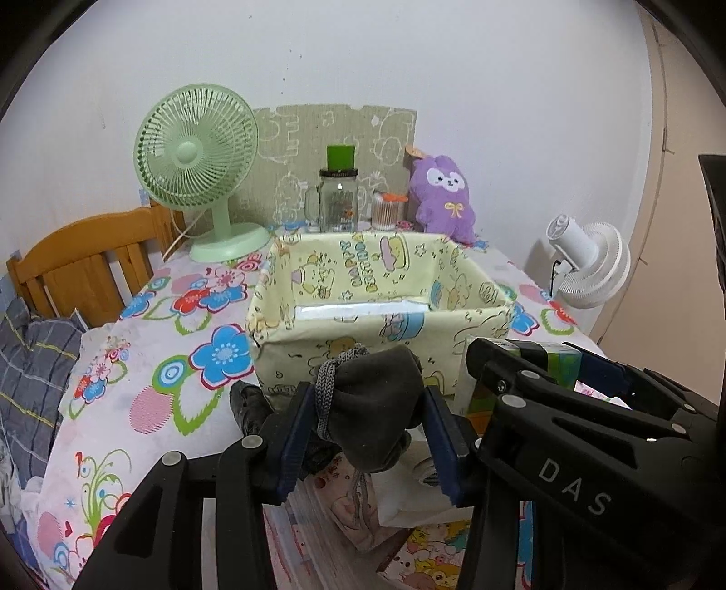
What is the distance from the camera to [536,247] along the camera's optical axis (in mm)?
783

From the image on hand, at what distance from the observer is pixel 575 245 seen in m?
0.58

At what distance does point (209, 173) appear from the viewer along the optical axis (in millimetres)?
333

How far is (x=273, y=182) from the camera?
0.56 metres

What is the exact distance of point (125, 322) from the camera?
0.989 ft

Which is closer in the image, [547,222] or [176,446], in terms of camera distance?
[176,446]

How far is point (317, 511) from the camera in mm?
149

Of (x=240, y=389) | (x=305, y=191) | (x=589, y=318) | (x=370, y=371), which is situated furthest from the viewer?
(x=589, y=318)

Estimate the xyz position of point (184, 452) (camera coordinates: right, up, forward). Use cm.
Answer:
(-15.3, -11.4, 17.8)

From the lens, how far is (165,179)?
0.31m

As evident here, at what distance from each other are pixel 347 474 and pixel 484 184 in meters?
0.73

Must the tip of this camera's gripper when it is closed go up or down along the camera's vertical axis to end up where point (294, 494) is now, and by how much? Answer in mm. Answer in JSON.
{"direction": "down", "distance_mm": 85}

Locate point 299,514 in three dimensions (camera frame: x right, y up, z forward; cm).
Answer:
(-4.3, -12.7, 14.4)

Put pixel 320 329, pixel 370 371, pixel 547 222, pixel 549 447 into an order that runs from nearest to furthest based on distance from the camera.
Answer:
pixel 549 447
pixel 370 371
pixel 320 329
pixel 547 222

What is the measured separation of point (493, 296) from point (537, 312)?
21.3cm

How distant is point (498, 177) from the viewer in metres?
0.63

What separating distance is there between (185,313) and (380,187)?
501mm

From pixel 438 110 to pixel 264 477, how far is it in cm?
71.9

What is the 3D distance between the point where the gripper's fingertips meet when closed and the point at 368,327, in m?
0.05

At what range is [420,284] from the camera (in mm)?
331

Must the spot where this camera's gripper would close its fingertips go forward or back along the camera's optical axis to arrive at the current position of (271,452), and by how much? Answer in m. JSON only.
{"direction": "back", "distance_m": 0.061}

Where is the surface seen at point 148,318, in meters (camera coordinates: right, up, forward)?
(-0.315, -0.001, 0.313)

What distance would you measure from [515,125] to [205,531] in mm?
937

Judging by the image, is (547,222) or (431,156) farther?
(547,222)

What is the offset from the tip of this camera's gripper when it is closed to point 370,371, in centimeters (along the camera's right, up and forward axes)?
(0.2, 1.1, -1.1)

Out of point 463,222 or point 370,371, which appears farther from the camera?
point 463,222

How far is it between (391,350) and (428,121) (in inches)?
24.85
